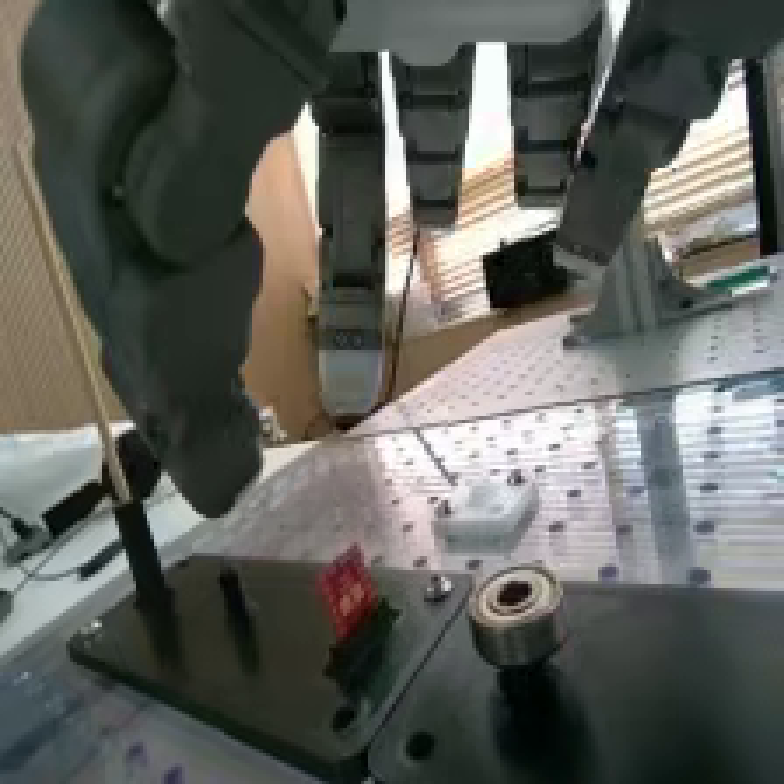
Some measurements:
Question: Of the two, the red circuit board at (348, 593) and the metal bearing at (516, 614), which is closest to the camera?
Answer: the metal bearing

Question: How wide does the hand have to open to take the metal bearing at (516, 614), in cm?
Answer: 2.0 centimetres

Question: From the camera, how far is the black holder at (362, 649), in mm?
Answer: 147 millimetres

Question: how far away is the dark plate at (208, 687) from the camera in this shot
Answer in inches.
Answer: 6.3 inches

